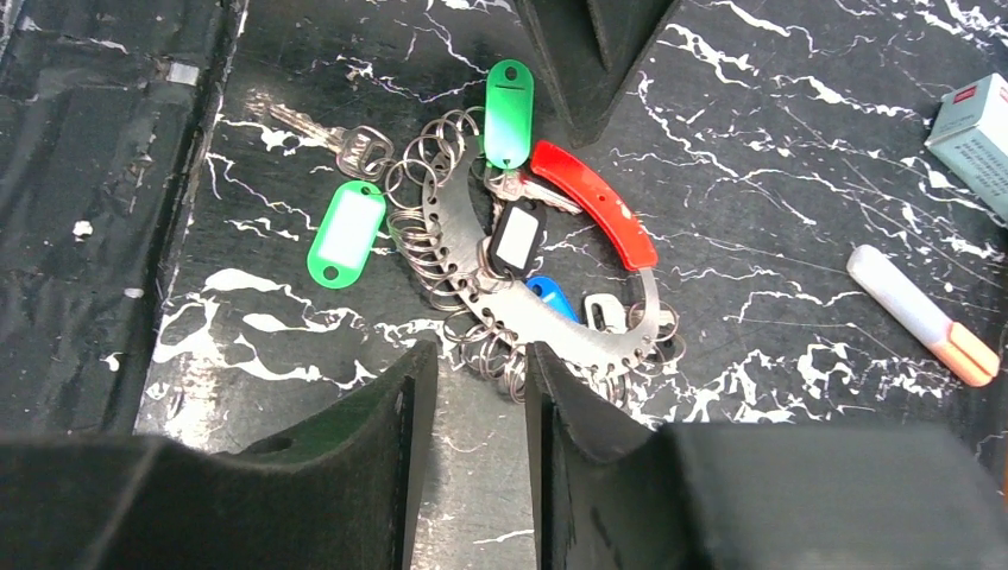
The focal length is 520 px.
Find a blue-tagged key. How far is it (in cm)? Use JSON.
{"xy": [540, 284], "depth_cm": 23.7}
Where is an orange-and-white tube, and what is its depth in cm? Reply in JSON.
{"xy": [950, 341], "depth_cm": 31.0}
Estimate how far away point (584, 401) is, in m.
0.095
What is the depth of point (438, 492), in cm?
20.9
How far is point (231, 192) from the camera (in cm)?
20.6
